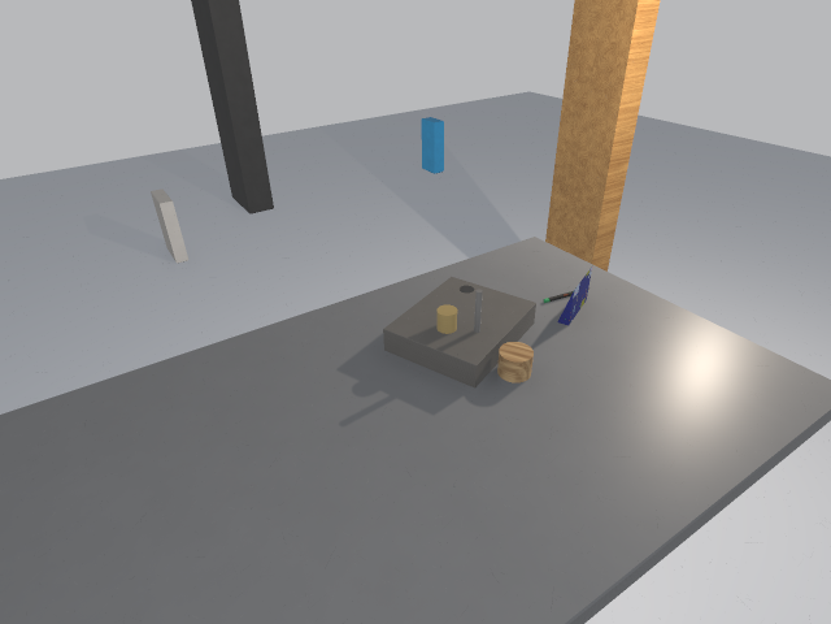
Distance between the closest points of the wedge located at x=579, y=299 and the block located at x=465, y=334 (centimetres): 3.8
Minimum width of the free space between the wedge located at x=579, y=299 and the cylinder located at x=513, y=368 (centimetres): 13.0
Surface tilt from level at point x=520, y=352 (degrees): 0
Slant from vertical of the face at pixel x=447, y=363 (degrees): 0
